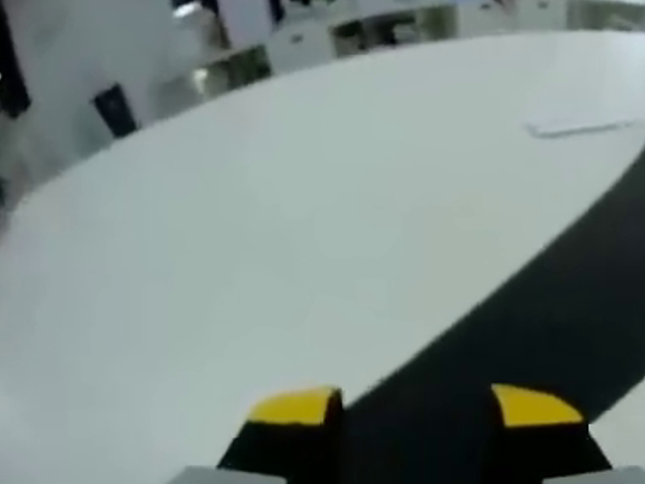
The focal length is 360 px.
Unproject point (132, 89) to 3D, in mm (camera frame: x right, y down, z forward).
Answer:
(-1402, -1022, 2155)

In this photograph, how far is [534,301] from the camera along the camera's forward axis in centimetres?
20.7

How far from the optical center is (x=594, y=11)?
2.043 meters

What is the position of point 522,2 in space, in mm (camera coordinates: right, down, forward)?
(1133, -1504, 1629)

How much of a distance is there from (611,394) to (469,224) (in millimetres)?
179

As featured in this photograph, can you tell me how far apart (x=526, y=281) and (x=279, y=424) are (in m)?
0.203

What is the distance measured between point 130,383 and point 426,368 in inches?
9.71

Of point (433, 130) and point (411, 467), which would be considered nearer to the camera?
point (411, 467)

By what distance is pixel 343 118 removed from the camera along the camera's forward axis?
1.755 ft

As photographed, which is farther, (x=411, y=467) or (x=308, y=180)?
(x=308, y=180)

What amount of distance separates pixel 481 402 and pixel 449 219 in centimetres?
16.6

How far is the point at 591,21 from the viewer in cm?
215.2

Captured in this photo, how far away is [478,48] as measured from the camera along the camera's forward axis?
69.4 centimetres

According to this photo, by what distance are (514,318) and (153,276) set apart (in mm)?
354

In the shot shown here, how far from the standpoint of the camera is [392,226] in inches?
12.31

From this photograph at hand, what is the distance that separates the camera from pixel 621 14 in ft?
5.409

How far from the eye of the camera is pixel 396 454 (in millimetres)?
169

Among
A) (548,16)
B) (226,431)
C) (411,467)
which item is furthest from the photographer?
(548,16)

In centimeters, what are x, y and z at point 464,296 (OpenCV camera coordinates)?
(9.6, 3.8, 23.4)

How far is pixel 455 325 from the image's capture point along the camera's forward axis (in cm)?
21.7

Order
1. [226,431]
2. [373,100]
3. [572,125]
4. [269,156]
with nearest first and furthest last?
[226,431]
[572,125]
[269,156]
[373,100]

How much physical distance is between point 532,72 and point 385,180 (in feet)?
1.350

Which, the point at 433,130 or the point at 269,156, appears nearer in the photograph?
the point at 433,130
